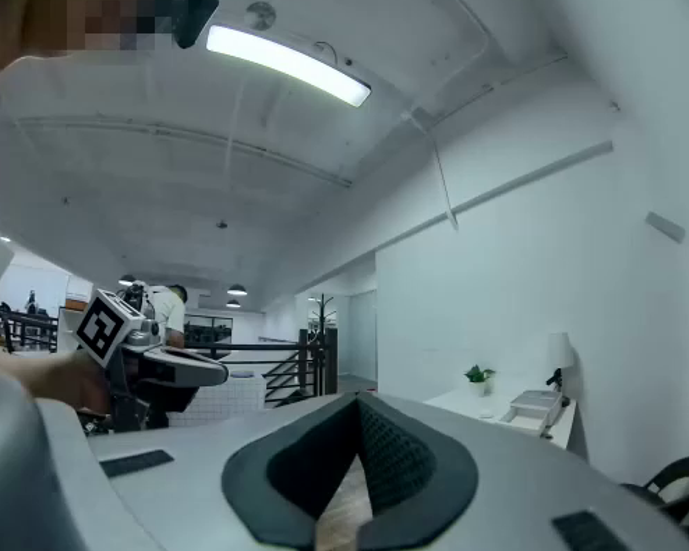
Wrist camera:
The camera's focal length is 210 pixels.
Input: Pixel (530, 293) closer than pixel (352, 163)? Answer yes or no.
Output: Yes.
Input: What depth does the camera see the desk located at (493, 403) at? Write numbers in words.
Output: Ninety centimetres.
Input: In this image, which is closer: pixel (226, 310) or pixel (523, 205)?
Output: Pixel (523, 205).
